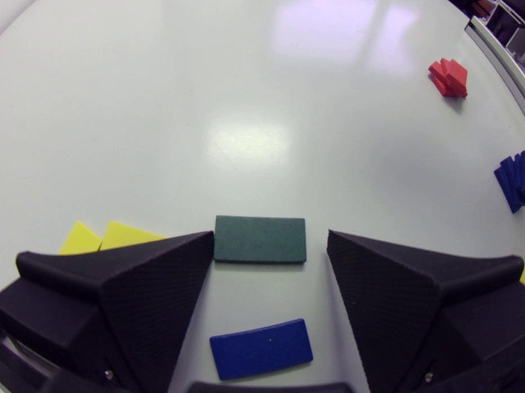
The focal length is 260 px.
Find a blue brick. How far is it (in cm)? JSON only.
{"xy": [260, 348], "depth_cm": 9.0}
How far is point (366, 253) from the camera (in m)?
0.080
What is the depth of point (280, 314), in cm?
10.3
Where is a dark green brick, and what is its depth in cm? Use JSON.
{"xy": [260, 246], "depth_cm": 11.2}
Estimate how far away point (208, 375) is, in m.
0.085
